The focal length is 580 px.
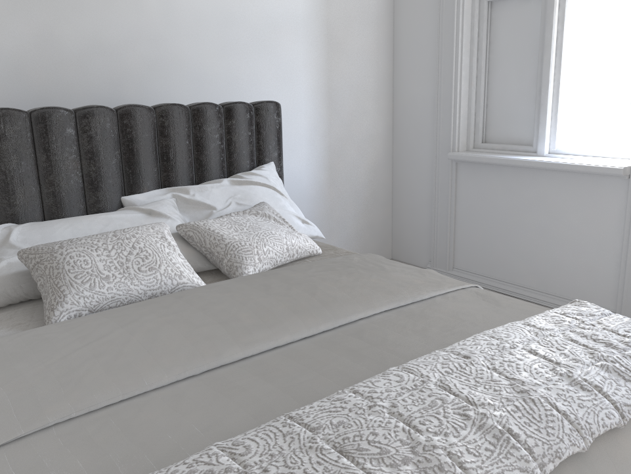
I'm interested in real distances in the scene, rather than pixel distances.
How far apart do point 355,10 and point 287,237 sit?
2.05 meters

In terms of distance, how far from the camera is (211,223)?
7.29ft

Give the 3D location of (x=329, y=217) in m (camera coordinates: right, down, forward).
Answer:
(0.10, -0.13, 3.89)

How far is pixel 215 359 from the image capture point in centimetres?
142

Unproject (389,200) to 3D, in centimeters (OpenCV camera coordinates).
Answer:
(53, -26, 419)

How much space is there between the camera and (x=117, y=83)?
2908 millimetres

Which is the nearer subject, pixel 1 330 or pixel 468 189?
pixel 1 330

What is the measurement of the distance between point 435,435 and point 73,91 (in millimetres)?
2469

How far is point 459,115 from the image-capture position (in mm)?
3610

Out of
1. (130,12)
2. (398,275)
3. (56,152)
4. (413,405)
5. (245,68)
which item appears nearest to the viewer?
(413,405)

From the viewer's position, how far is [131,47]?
292cm

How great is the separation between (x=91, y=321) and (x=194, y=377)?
1.36ft

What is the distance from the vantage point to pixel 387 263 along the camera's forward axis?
2213mm

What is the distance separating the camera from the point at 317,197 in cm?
379

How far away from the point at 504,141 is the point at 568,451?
2767 millimetres

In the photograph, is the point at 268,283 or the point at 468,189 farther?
the point at 468,189

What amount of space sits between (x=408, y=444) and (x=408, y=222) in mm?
3179

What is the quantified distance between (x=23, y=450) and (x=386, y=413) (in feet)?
2.29

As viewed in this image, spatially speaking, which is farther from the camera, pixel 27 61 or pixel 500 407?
pixel 27 61

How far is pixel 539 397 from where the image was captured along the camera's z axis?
1149mm

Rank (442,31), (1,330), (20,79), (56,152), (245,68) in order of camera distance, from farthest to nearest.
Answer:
(442,31)
(245,68)
(20,79)
(56,152)
(1,330)

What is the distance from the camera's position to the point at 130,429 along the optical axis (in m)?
1.17

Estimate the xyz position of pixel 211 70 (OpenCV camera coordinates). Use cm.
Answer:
(-57, -92, 319)
